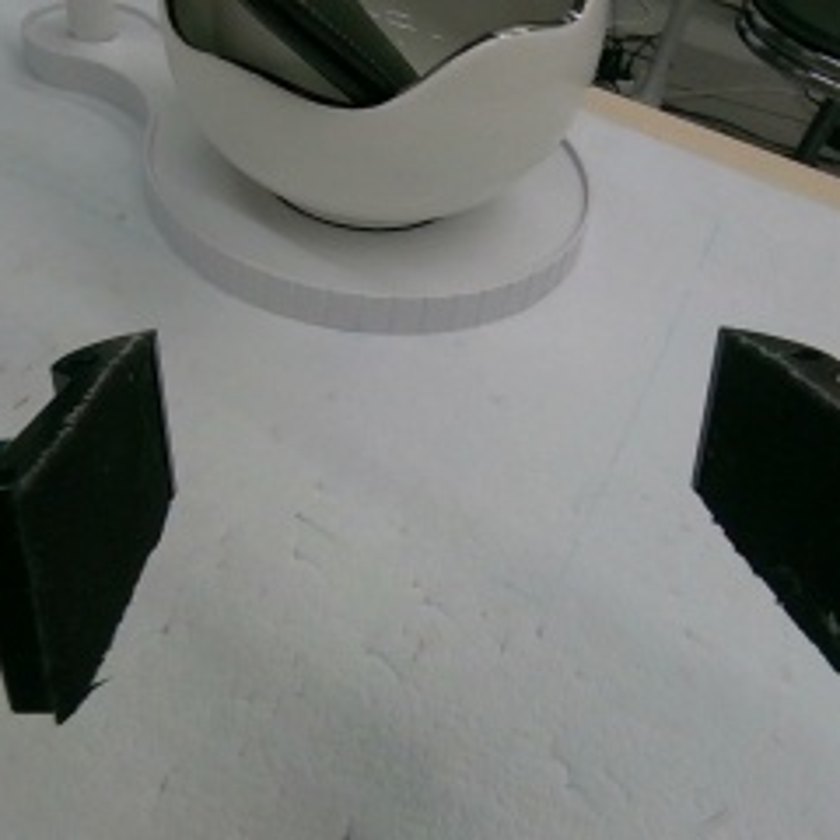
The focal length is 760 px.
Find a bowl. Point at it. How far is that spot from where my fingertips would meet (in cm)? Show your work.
Where the fingertips would meet: at (433, 463), depth ≈ 11.2 cm
Bowl: at (393, 159), depth ≈ 20.6 cm
Forward = object depth - fingertip depth = 20.6 - 11.2 = 9.4 cm
Right of the fingertips ≈ -0.3 cm
Down from the fingertips ≈ -7.7 cm
Distance = √(forward² + right² + down²) = √(9.4² + (-0.3)² + (-7.7)²) = 12.2 cm
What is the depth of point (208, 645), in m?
0.170
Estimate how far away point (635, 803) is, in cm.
15.9
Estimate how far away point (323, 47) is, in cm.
18.3
